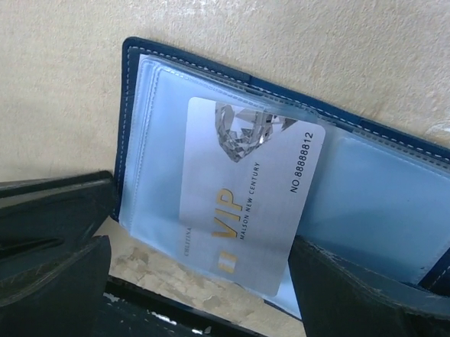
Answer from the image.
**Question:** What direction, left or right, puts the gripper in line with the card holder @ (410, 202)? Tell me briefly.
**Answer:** Confirmed: right.

